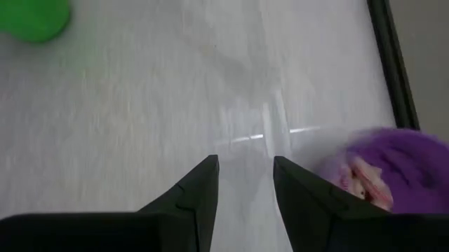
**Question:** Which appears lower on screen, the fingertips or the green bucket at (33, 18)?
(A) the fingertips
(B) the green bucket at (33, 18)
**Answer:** (A) the fingertips

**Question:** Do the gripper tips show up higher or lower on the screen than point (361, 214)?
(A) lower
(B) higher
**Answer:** (B) higher

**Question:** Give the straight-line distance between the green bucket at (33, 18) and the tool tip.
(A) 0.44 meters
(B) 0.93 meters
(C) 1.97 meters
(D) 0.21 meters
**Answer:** (A) 0.44 meters

